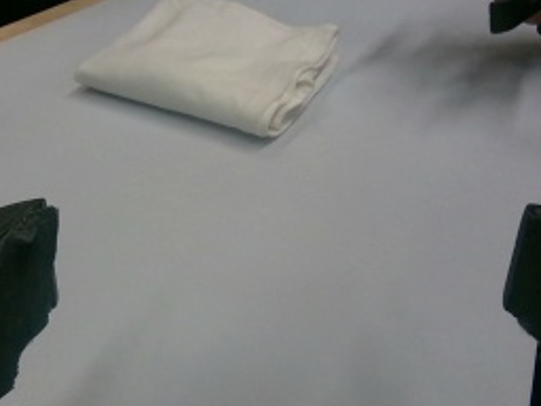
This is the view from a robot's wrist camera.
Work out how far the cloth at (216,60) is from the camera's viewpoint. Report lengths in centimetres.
Looks like 33.6 centimetres.
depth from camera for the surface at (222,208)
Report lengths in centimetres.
About 25.5 centimetres.
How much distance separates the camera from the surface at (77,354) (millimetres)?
Approximately 184 millimetres.
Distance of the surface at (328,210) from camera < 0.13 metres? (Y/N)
N
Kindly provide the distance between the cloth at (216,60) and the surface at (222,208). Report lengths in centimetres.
About 13.6 centimetres apart.
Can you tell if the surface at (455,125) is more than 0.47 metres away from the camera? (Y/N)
N
